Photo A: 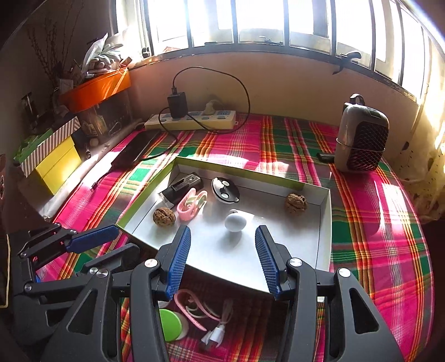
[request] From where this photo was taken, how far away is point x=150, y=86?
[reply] I'd estimate 48 centimeters.
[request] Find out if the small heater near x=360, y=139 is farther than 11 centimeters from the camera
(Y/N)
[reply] Y
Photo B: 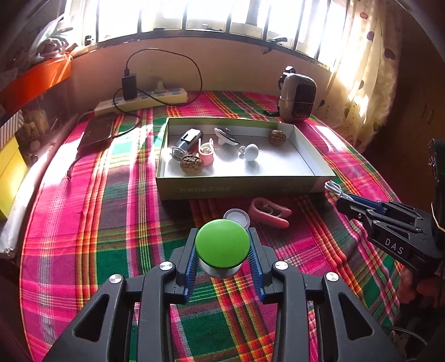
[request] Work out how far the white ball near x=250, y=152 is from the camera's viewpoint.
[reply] Somewhere near 25 centimeters.
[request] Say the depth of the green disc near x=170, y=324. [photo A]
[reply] Approximately 11 centimeters.
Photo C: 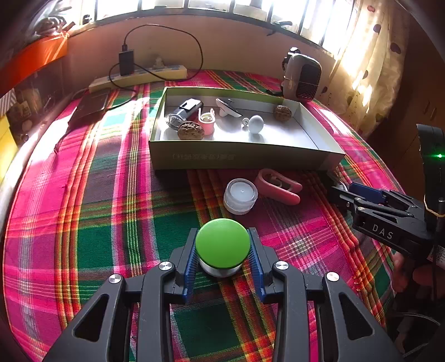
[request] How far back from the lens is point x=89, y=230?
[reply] Depth: 11 centimeters.
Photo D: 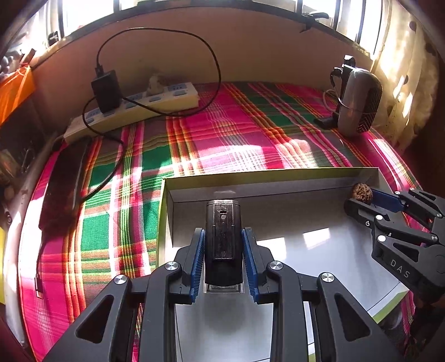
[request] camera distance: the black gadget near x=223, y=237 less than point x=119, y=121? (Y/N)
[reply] Y
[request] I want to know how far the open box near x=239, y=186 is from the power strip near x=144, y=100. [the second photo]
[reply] approx 35 centimeters
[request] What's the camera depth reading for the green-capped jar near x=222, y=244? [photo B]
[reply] Maybe 10 centimeters.
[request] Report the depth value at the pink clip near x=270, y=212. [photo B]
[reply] I'd estimate 19 centimeters.
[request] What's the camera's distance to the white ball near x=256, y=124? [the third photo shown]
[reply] Roughly 22 centimeters.
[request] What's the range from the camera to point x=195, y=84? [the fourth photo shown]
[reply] Somewhere near 34 centimeters.
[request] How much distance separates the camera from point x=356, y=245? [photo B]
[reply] Estimated at 17 centimeters.
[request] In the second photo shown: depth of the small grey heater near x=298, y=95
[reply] The small grey heater near x=298, y=95 sits about 35 centimeters away.
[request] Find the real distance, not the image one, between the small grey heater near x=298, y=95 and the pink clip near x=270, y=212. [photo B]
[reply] My estimate is 33 centimeters.
